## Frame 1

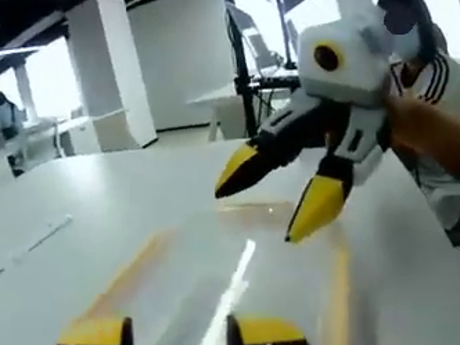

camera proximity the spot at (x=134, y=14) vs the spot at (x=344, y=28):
spot at (x=344, y=28)
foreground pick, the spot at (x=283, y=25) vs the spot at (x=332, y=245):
spot at (x=332, y=245)
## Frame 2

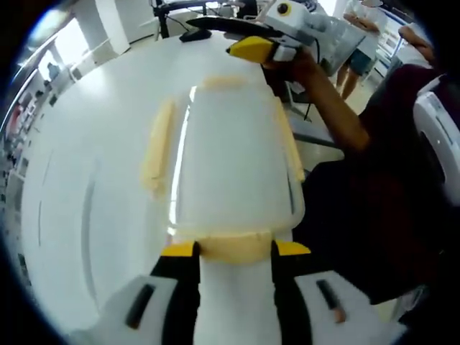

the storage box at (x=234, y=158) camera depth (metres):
0.16
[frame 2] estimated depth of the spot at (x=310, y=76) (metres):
0.23
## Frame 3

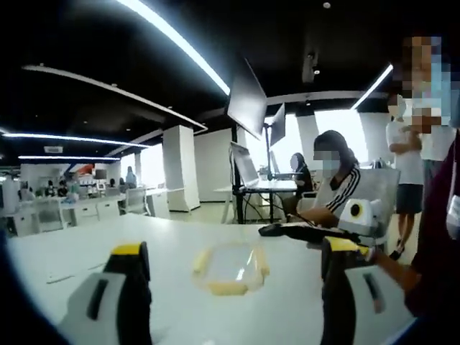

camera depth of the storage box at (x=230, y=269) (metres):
0.30
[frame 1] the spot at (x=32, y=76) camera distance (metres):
4.75
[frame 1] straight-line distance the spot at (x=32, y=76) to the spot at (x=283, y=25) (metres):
5.50
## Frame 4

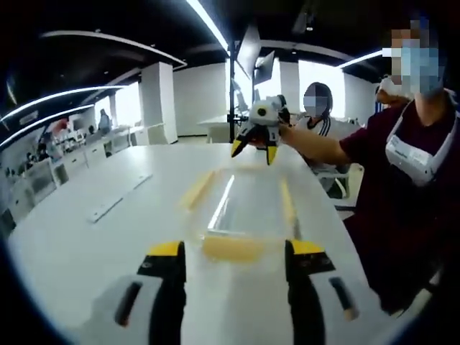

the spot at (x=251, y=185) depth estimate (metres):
0.41
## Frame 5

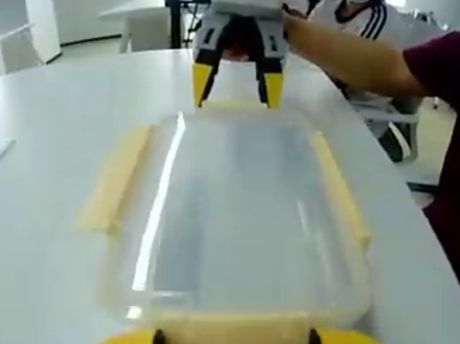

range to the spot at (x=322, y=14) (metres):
0.89
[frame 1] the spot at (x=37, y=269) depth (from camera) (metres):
0.31
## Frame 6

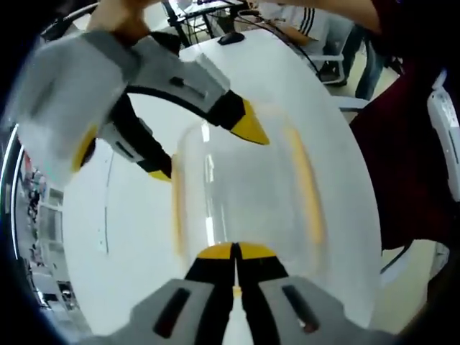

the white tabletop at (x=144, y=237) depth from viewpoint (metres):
0.23
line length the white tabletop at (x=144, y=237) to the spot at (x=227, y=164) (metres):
0.21
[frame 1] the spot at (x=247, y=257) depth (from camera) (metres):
0.30
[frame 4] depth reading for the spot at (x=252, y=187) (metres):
0.40
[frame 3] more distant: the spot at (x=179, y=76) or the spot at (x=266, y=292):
spot at (x=179, y=76)
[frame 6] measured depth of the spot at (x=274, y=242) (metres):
0.19
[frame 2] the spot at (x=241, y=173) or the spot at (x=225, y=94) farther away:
spot at (x=225, y=94)
